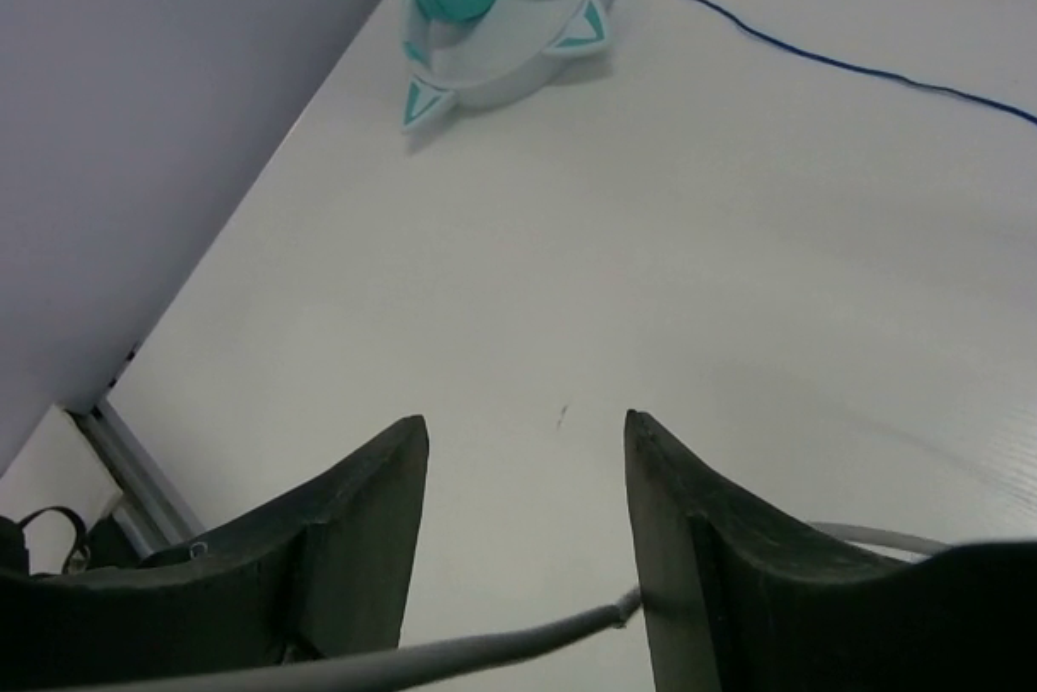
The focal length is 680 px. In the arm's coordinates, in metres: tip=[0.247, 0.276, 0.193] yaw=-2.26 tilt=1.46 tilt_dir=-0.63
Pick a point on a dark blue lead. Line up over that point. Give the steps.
Dark blue lead: at (850, 67)
Where the gripper would land: (738, 584)
Gap right in the image ~ 0.105 m
Gap up in the image ~ 0.246 m
Image right, in the arm's axes = (cos(yaw), sin(yaw)) = (cos(-2.26), sin(-2.26)) = (-0.636, -0.772)
Image up, in the arm's axes = (-sin(yaw), cos(yaw)) = (0.772, -0.636)
Move = gap right * image right + gap up * image up = 0.105 * (-0.636, -0.772) + 0.246 * (0.772, -0.636) = (0.123, -0.238) m
Goal = tip + move = (0.247, 0.276) + (0.123, -0.238) = (0.370, 0.038) m
Length of the move = sqrt(0.123**2 + (-0.238)**2) = 0.268 m
Lined up to begin with (within 0.02 m)? 0.268 >= 0.02, so no
